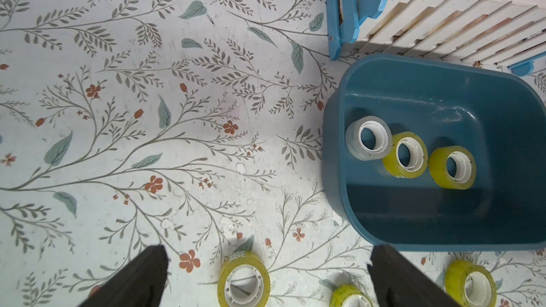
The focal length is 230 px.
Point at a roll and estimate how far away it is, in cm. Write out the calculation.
Location: (458, 182)
Opposite edges: (452, 146), (452, 188)
Size in pixels = 188 − 146 = 42 px
Physical size ≈ 4.6 cm
Depth = focal length × physical size ÷ size in pixels = 230 × 4.6 ÷ 42 = 25.2 cm
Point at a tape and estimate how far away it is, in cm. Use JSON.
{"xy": [470, 284], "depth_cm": 26.0}
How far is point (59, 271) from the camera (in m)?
0.20
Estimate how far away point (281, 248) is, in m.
0.23
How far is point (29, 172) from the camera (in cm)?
20.4
